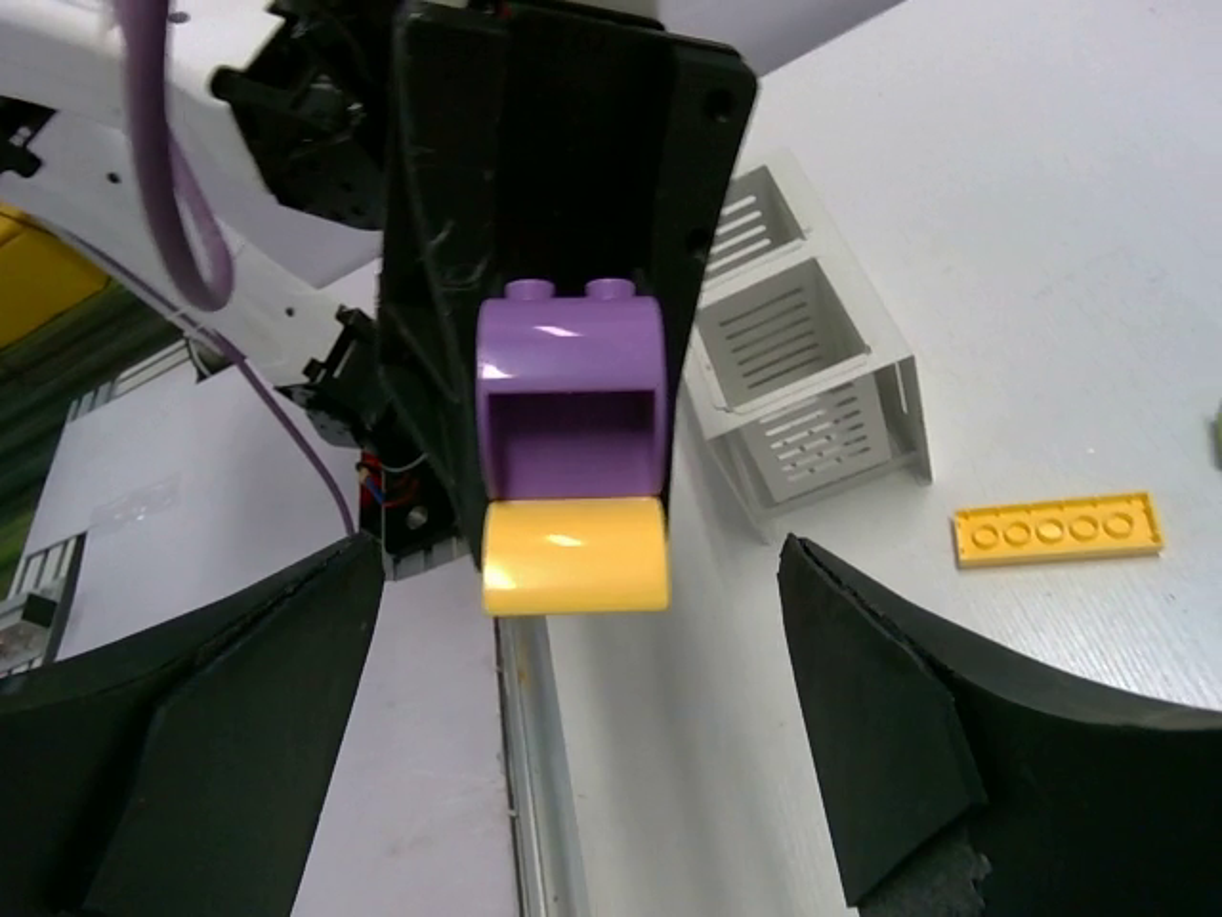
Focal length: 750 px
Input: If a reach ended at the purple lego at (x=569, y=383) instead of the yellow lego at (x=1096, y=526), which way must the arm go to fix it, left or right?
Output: right
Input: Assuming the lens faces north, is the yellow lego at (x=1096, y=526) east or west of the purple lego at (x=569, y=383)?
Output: east
